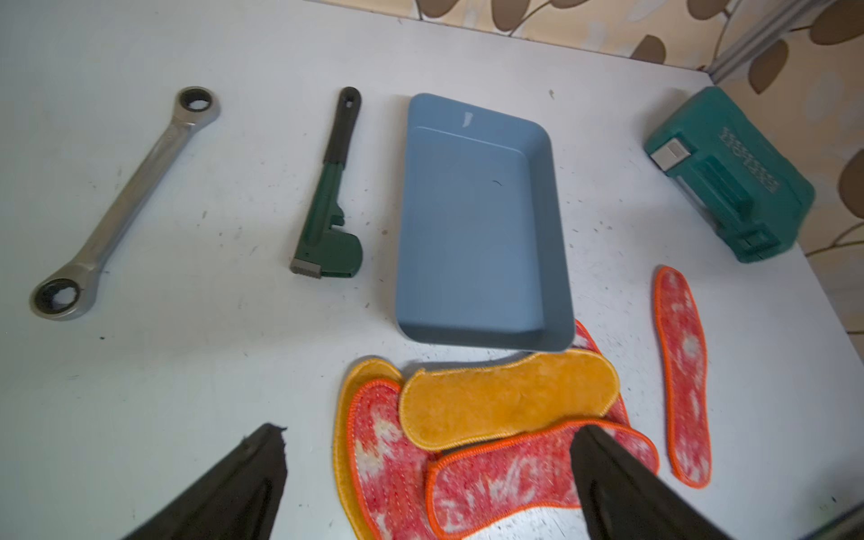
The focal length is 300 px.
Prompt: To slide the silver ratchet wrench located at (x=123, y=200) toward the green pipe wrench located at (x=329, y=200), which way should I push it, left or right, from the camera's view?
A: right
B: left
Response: A

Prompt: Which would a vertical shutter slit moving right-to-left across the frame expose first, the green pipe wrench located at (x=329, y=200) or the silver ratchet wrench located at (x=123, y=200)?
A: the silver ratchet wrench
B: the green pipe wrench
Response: B

